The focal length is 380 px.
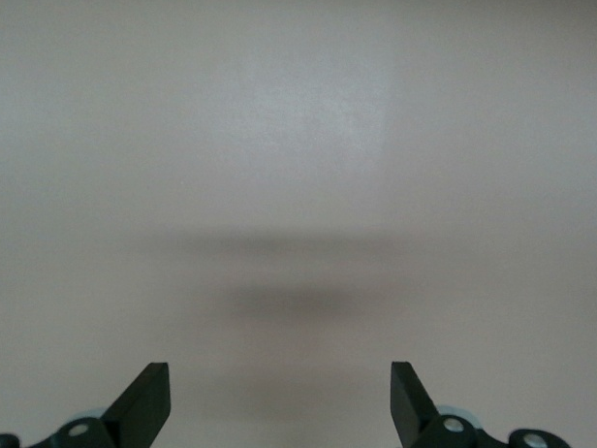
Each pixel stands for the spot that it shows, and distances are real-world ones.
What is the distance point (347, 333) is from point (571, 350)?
336mm

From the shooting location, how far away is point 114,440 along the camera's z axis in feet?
0.370

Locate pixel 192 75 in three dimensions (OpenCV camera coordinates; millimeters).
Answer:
(-139, -194, 492)

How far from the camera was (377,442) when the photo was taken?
1.870ft

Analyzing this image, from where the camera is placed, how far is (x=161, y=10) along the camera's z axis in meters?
0.481

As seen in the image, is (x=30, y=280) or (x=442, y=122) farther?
(x=30, y=280)

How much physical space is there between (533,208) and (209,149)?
0.453 metres

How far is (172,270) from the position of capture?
53.3cm

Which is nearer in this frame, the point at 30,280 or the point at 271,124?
the point at 271,124

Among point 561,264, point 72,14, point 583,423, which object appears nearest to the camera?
point 72,14

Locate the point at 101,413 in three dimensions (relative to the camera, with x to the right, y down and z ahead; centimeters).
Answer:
(-29.0, 27.8, 54.9)

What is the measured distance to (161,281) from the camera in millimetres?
535

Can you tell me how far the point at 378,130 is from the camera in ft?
1.642

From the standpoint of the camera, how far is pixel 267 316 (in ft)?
1.777

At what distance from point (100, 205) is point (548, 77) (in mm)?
627

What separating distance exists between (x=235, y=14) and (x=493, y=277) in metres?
0.502

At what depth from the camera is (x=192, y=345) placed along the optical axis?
54.9cm

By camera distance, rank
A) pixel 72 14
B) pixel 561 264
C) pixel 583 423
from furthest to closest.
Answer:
pixel 583 423
pixel 561 264
pixel 72 14

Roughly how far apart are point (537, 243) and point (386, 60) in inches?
13.03

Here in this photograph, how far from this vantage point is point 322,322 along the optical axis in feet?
1.779

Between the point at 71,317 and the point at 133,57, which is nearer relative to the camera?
the point at 133,57

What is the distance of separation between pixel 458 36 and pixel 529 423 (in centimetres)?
57.2

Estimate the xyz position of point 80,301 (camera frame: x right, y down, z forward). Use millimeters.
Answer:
(-313, 111, 541)
